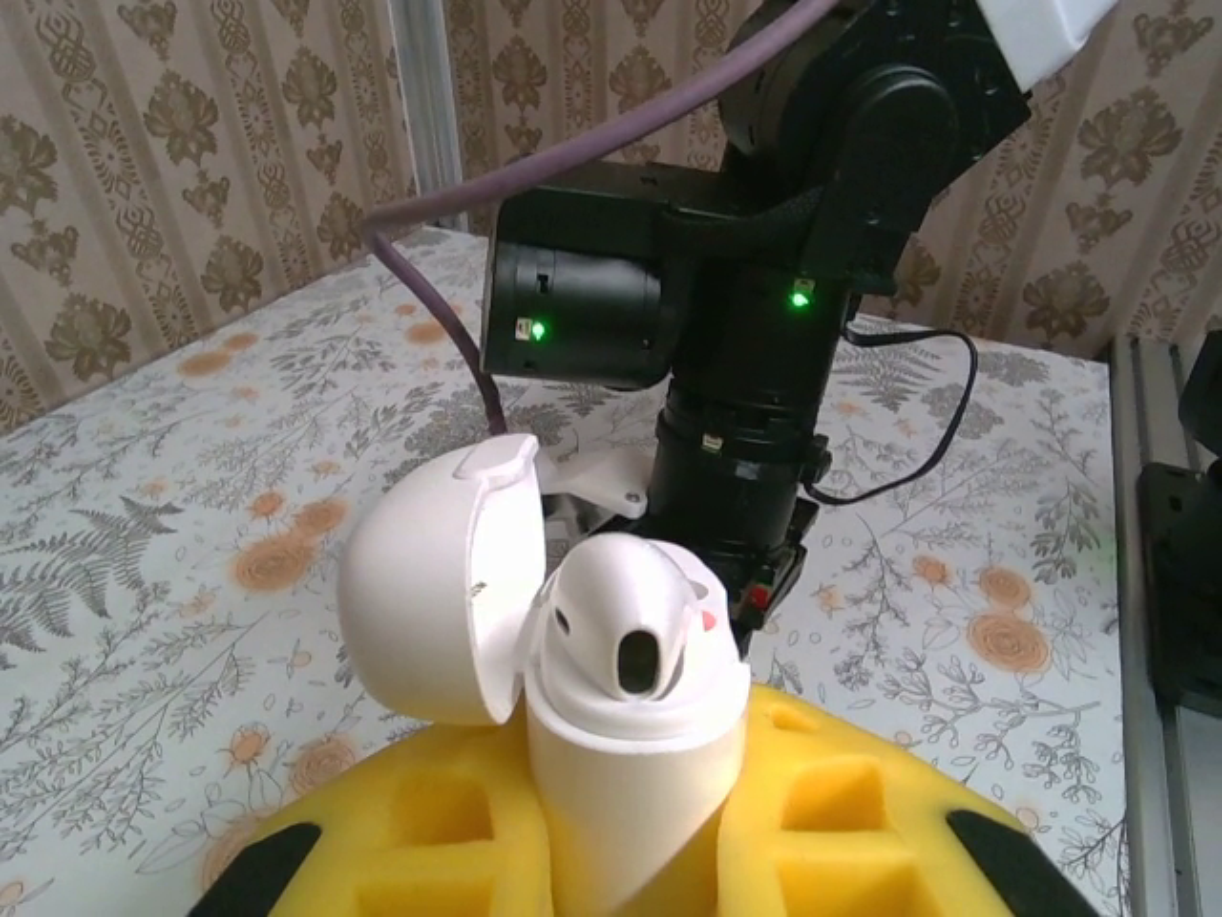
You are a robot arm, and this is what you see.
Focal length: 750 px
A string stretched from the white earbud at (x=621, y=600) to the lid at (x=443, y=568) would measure 0.015 metres.
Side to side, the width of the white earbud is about 0.013 metres.
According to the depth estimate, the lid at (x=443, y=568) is 0.059 metres from the camera.
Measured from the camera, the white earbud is 0.061 metres away.
